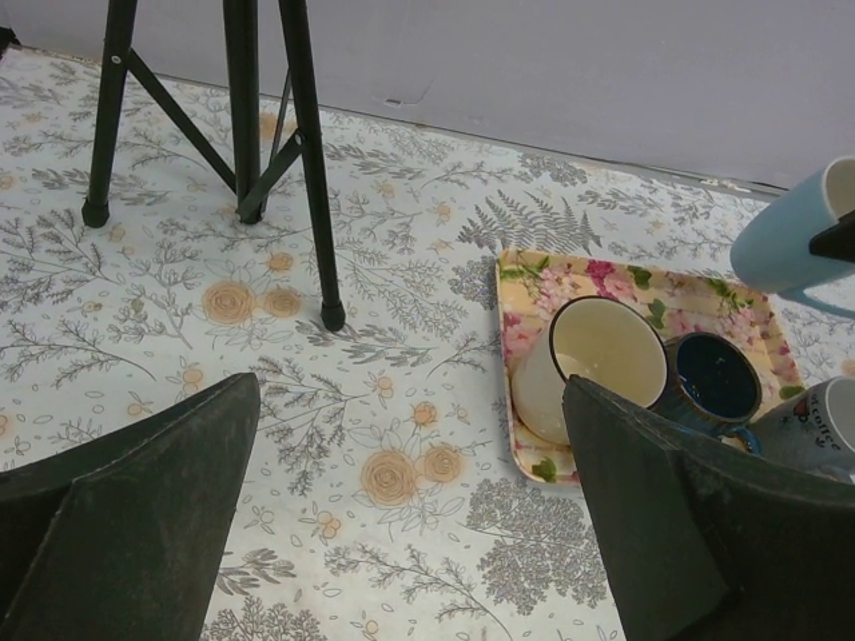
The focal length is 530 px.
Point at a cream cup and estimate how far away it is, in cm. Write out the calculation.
Pixel: (595, 339)
Edge pixels: (511, 398), (655, 333)
Size in pixels = sqrt((655 - 511)^2 + (398 - 333)^2) = 158 px
Physical size: about 11.4 cm
Depth = focal length * physical size / size in pixels = 530 * 11.4 / 158 = 38.2 cm
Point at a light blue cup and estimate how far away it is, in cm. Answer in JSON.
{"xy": [772, 261], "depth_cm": 41.2}
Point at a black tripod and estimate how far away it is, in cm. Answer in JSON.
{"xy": [245, 180], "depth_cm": 39.7}
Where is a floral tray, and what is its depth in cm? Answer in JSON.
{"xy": [539, 281], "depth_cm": 48.6}
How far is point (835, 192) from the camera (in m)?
0.391
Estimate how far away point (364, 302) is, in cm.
43.6
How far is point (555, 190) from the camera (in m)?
0.559
